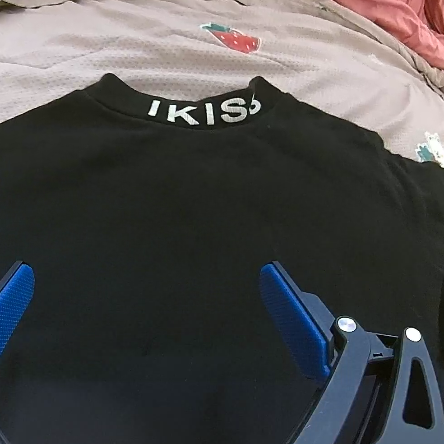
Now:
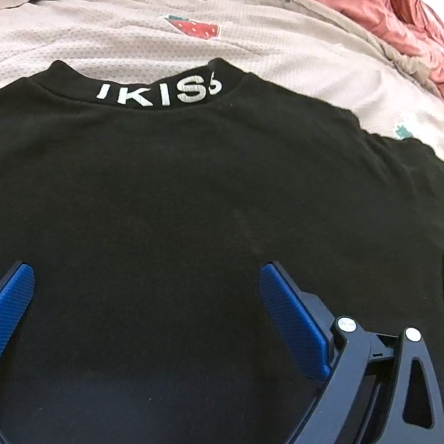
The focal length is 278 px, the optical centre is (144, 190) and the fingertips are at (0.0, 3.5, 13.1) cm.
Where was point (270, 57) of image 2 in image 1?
[306, 73]
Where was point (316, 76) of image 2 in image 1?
[348, 93]
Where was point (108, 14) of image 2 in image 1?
[153, 21]
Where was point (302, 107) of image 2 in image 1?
[330, 129]
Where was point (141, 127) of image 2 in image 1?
[186, 145]
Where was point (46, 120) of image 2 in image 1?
[100, 133]
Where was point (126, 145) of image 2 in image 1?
[174, 163]
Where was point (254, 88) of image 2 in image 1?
[290, 110]
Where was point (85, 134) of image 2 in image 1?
[135, 149]
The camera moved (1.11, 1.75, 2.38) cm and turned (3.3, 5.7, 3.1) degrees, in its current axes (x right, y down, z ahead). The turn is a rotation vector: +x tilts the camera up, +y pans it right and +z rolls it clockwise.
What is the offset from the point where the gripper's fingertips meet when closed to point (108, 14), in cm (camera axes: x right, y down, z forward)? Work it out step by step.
In image 1: (153, 21)
Lens distortion: too large to triangulate
Estimated depth: about 25.3 cm
Right of the camera: about -3.9 cm
Down from the camera: about -18.8 cm
Offset = (right, down, depth) - fingertips = (-3.9, -18.8, 25.3) - (0.0, 3.5, 13.1) = (-3.9, -22.3, 12.2) cm
If I closed now, would that point be between the fingertips? no
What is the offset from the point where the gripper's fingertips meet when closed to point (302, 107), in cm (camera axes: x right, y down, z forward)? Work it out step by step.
In image 1: (330, 129)
Lens distortion: large, but it mostly cancels out here
With the camera's turn undone = (330, 129) rotated by (-3.3, -5.7, -3.1) degrees = (288, 140)
Disparity in y = 140 - 107 = 33 px
Pixels from centre = 140 - 190 = -50 px
Depth = (focal length * move down - pixels from centre * move ahead) / disparity = (278 * 1.75 - (-50) * 2.38) / 33 = (486.5 - (-119)) / 33 = 605.5 / 33 = 18.3 cm
Right of the camera: about 12.1 cm
Down from the camera: about -6.3 cm
Offset = (right, down, depth) - fingertips = (12.1, -6.3, 18.3) - (0.0, 3.5, 13.1) = (12.1, -9.8, 5.2) cm
If I closed now, would that point be between the fingertips? no
